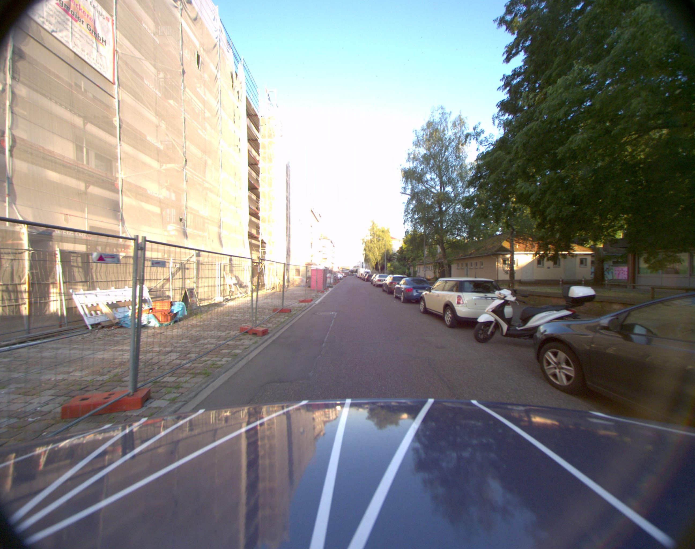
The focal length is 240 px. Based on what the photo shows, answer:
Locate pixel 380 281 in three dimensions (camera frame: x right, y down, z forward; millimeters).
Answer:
(3261, 435, 25406)

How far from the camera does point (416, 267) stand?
150 feet

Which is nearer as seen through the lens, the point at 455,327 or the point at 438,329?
the point at 455,327

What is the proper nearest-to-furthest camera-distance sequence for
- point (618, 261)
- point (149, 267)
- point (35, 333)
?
point (35, 333), point (149, 267), point (618, 261)

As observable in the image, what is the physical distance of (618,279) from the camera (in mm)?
27893

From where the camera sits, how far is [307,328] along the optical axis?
303 inches

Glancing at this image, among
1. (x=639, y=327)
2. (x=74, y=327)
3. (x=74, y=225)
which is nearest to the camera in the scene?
(x=639, y=327)

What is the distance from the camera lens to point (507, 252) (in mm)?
24011

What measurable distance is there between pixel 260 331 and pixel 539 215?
32.0ft

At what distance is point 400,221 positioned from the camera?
992 inches

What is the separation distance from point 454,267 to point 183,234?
33.5 metres

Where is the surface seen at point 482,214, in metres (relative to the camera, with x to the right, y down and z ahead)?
(4.97, -2.34, 9.09)

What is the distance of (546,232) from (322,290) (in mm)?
14407

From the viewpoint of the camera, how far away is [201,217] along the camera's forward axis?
12.2 m

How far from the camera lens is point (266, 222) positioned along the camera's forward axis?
905 inches

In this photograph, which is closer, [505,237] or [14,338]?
[14,338]

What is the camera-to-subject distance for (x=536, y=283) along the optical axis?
23767mm

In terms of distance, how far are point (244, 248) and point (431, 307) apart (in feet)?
44.1

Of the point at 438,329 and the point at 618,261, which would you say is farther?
the point at 618,261

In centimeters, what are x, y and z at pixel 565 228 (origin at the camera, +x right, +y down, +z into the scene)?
(882, -197, 996)

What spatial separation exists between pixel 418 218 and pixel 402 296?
13332 millimetres

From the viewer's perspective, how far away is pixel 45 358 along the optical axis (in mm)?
4718

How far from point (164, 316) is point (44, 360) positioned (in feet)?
8.02
